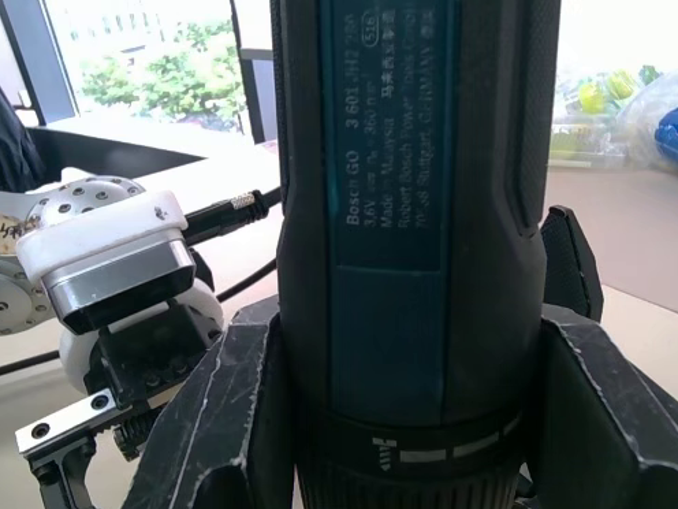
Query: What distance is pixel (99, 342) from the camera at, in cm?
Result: ~17.6 cm.
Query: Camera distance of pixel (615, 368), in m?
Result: ~0.065 m.
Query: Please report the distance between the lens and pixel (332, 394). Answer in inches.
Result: ~2.8 in.
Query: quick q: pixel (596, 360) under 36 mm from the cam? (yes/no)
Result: No.
